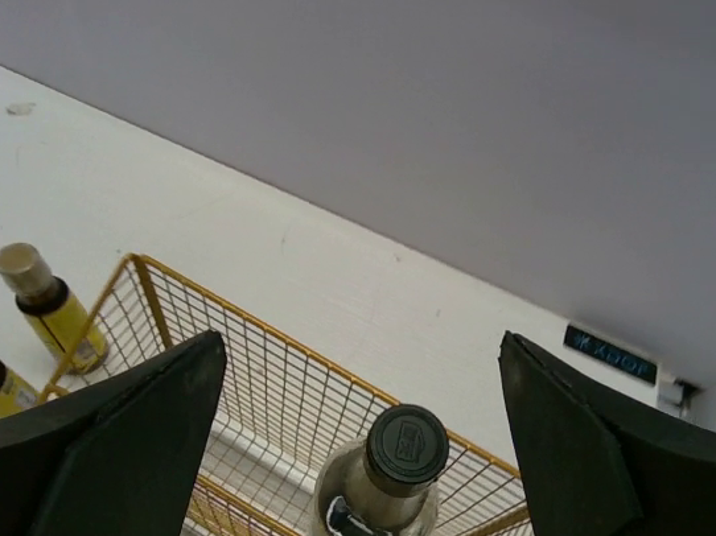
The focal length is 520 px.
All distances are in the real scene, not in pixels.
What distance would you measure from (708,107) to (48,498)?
0.449 meters

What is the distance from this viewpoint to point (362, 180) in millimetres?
574

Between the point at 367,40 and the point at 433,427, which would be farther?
the point at 367,40

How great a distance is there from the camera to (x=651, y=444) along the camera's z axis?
0.228 feet

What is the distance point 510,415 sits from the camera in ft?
0.451

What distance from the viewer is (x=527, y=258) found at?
0.550 meters

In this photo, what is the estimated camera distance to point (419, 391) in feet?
1.679

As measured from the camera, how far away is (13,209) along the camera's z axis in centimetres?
58.0

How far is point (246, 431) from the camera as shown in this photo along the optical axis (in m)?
0.468

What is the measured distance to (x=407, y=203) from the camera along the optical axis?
0.571m

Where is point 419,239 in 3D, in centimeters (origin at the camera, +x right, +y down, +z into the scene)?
(7.2, -3.3, 60.3)

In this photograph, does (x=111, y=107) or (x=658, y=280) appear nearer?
(x=658, y=280)

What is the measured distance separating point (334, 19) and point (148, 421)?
42.6 centimetres

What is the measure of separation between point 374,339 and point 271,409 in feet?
0.419

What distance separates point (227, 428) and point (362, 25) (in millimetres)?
372

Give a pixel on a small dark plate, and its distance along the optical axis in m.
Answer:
[608, 354], 0.567 m

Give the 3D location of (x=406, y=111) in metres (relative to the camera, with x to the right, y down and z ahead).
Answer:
(0.045, -0.146, 0.487)

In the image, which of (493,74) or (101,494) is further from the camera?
(493,74)
